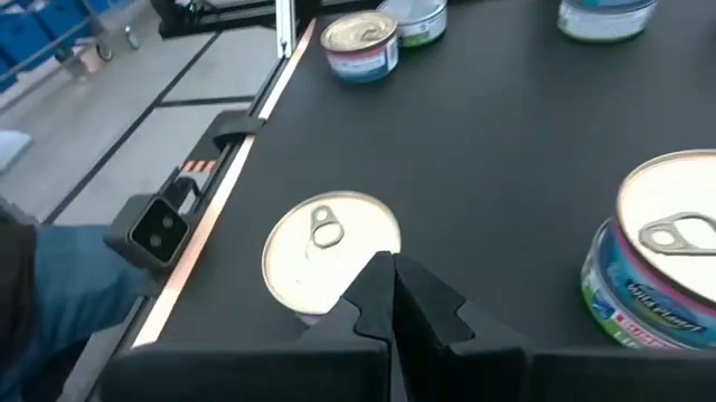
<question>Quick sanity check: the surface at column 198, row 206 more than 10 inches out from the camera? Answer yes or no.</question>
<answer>yes</answer>
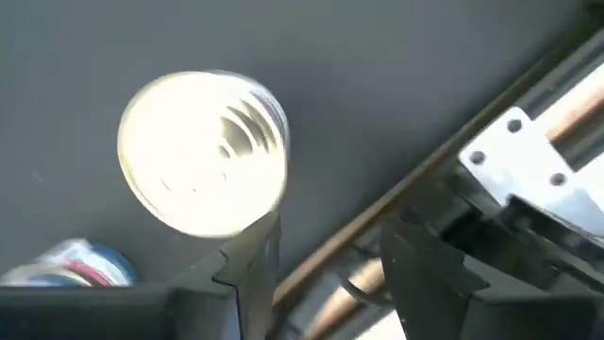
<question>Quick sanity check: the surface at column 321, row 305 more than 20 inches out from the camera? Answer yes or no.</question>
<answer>no</answer>
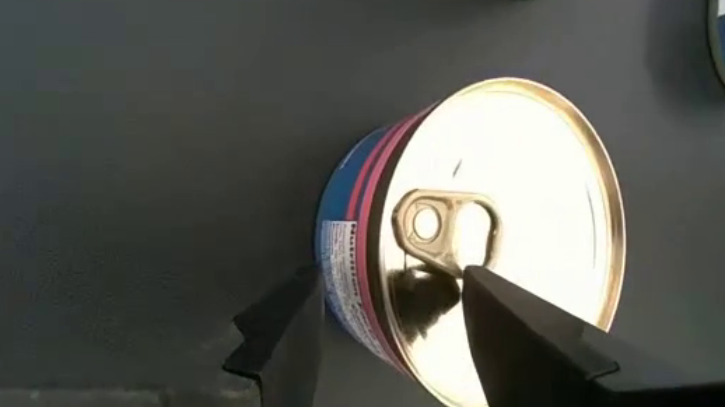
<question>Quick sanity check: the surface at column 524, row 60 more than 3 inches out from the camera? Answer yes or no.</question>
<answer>yes</answer>
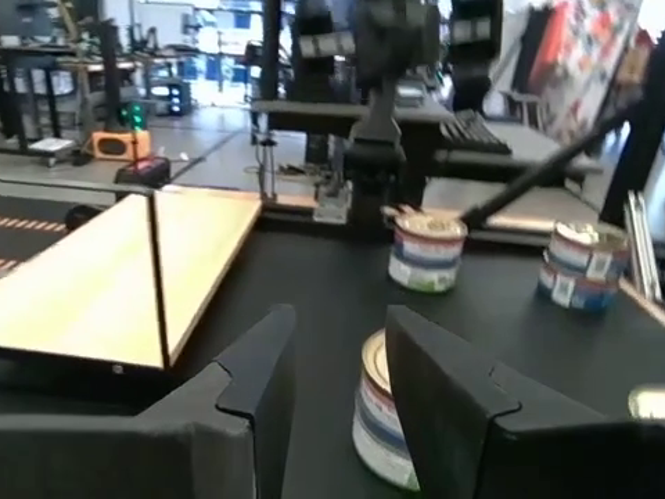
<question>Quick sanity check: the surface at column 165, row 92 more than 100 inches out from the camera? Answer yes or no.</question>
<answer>yes</answer>
